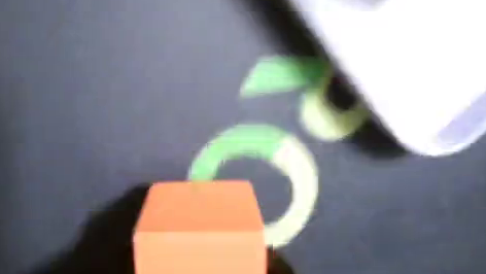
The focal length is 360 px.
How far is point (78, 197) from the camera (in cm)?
10.7
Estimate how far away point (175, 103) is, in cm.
10.6
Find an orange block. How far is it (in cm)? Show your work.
Location: (199, 236)
Endpoints: (135, 264), (266, 260)
Span in the image = √((266 - 135)² + (264 - 260)²) = 131 px
Actual span ≈ 3.0 cm
Depth = focal length · actual span / span in the image = 360 · 3.0 / 131 = 8.2 cm
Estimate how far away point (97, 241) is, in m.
0.112
